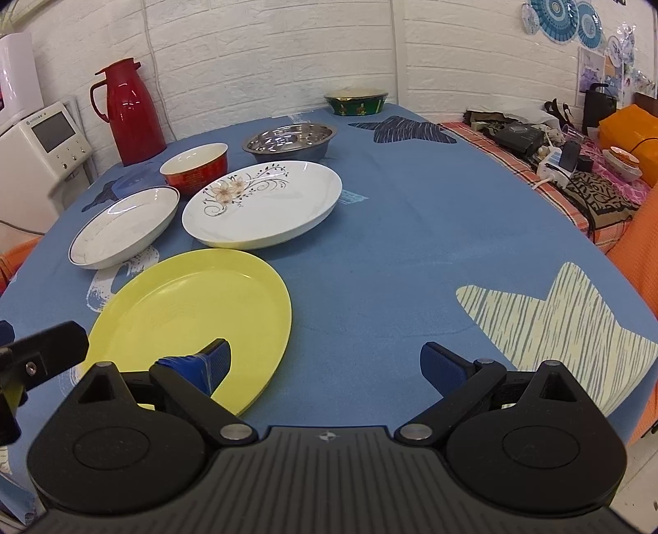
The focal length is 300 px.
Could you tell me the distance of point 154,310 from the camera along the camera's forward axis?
244 mm

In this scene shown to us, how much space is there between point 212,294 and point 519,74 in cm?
117.2

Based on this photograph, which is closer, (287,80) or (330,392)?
(330,392)

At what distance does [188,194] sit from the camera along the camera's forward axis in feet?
1.311

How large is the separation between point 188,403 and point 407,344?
6.55 inches

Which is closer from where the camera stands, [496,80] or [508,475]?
[508,475]

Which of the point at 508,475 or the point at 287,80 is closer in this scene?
the point at 508,475

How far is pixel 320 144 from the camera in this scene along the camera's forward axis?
0.404m

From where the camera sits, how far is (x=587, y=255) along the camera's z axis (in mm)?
245

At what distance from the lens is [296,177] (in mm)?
383

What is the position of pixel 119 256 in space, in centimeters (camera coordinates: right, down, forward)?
(-23.2, -1.3, 28.2)

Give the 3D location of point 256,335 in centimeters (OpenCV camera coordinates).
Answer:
(-5.3, 5.0, 21.6)

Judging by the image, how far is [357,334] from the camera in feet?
0.703

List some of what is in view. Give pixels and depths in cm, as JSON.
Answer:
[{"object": "blue-clothed bench", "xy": [391, 230], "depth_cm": 30.3}]

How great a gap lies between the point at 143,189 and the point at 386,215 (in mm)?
364

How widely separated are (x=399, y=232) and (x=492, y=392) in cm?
24.0

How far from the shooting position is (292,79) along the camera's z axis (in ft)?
2.414

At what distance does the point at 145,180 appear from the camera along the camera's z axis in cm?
45.3
